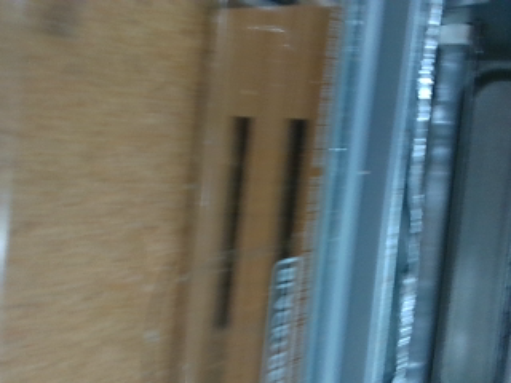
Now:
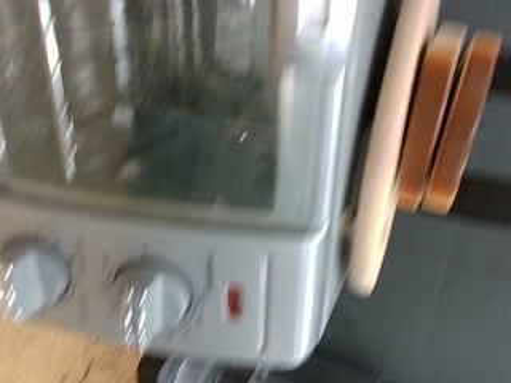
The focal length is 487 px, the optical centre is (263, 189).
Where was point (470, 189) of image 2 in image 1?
out of view
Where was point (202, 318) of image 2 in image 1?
out of view
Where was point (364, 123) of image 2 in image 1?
out of view
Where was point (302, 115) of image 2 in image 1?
out of view
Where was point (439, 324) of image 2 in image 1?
out of view
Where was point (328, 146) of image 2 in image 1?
out of view
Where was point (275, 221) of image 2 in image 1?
out of view
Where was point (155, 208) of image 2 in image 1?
out of view
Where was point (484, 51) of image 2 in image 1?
out of view
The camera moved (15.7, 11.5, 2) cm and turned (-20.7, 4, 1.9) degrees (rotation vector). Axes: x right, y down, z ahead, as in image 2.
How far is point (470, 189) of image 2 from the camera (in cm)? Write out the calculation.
In image 1: out of view, so can't triangulate
Depth ≈ 31.0 cm
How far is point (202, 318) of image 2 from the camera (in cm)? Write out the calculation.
In image 1: out of view, so can't triangulate
Depth ≈ 23.0 cm
